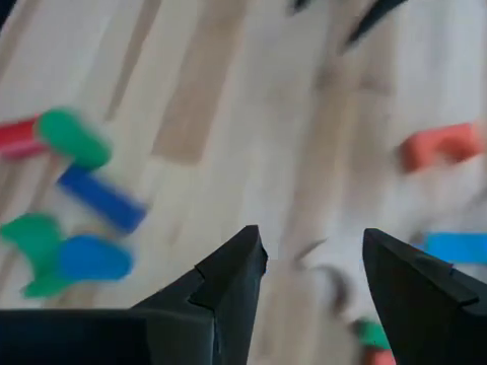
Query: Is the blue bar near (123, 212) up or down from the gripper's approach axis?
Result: Down.
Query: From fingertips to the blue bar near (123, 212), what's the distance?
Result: 21.6 centimeters.
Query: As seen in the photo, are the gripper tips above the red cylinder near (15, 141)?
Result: No.
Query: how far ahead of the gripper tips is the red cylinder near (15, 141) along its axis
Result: 16.9 centimeters.
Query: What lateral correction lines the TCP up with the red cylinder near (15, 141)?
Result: 23.2 centimeters left.
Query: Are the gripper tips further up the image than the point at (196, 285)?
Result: Yes.
